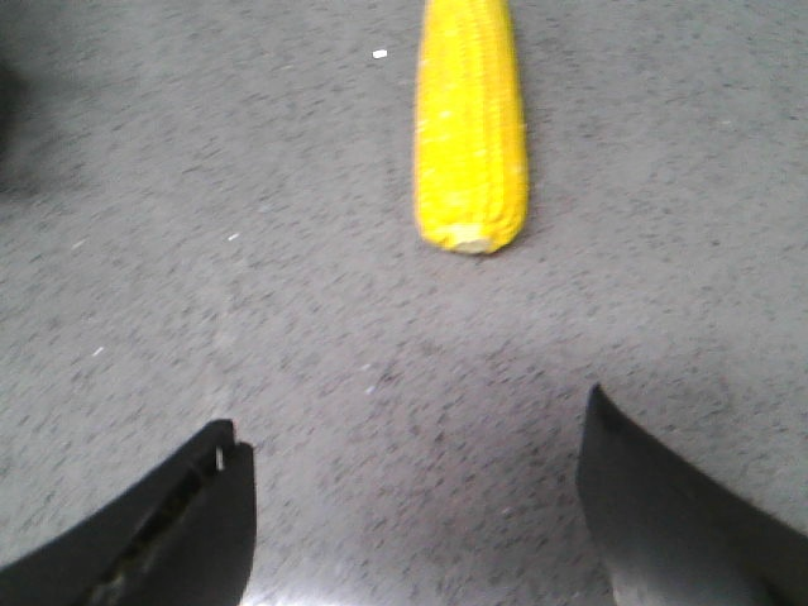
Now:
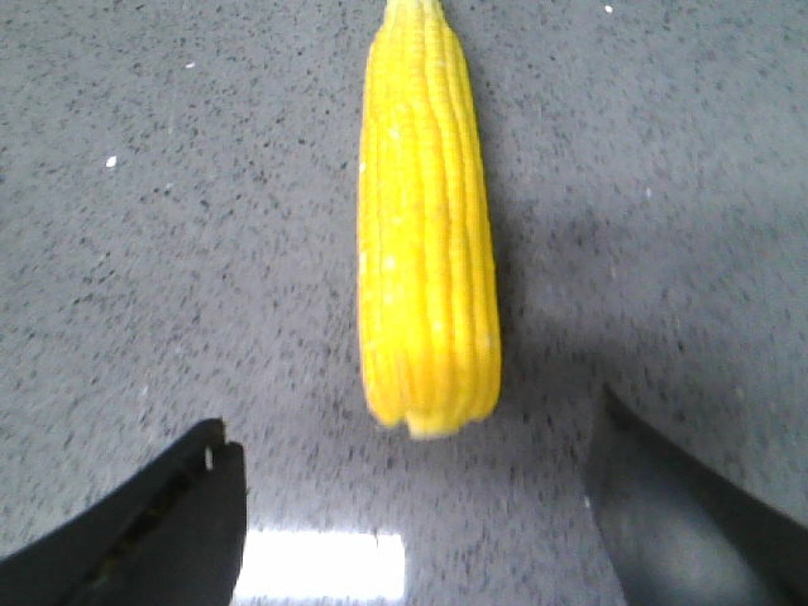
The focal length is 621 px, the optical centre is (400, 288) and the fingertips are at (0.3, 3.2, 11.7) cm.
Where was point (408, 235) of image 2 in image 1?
[459, 95]
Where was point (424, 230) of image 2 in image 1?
[471, 92]
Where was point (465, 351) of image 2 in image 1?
[500, 172]
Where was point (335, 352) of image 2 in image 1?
[391, 211]
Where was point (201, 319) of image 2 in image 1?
[285, 186]
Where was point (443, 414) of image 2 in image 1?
[480, 222]
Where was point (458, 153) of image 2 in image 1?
[498, 46]
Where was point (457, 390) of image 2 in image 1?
[492, 201]
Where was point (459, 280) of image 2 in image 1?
[497, 125]
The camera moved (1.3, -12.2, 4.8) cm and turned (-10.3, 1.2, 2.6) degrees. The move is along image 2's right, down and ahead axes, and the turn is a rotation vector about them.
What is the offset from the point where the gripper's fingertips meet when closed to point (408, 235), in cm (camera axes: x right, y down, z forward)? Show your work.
Same point in image 1: (459, 95)
Lens distortion: small
With the camera's turn undone = (459, 95) rotated by (10.3, -1.2, -2.6) degrees = (438, -38)
Parallax in y = -38 − 235 = -273 px
Pixels from centre = -38 − 288 = -326 px
Depth = (focal length × move down − pixels from centre × move ahead) ÷ parallax = (621 × (-12.2) − (-326) × 4.8) ÷ (-273) = (-7576.2 − (-1564.8)) ÷ (-273) = -6011.4 ÷ (-273) = 22.0 cm
Right of the camera = (x − centre x) × depth ÷ focal length = (408 − 400) × 22.0 ÷ 621 = 0.3 cm
Down from the camera = (y − centre y) × depth ÷ focal length = (235 − 288) × 22.0 ÷ 621 = -1.9 cm
Offset = (right, down, depth) − fingertips = (0.3, -1.9, 22.0) − (0.3, 3.2, 11.7) = (0.0, -5.1, 10.3) cm
Between the fingers? no
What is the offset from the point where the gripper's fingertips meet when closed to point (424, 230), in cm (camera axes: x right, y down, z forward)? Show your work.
Same point in image 1: (471, 92)
Lens distortion: small
With the camera's turn undone = (471, 92) rotated by (10.3, -1.2, -2.6) degrees = (451, -42)
Parallax in y = -42 − 230 = -272 px
Pixels from centre = -42 − 288 = -330 px
Depth = (focal length × move down − pixels from centre × move ahead) ÷ parallax = (621 × (-12.2) − (-330) × 4.8) ÷ (-272) = (-7576.2 − (-1584)) ÷ (-272) = -5992.2 ÷ (-272) = 22.0 cm
Right of the camera = (x − centre x) × depth ÷ focal length = (424 − 400) × 22.0 ÷ 621 = 0.9 cm
Down from the camera = (y − centre y) × depth ÷ focal length = (230 − 288) × 22.0 ÷ 621 = -2.1 cm
Offset = (right, down, depth) − fingertips = (0.9, -2.1, 22.0) − (0.3, 3.2, 11.7) = (0.6, -5.3, 10.3) cm
Between the fingers? no
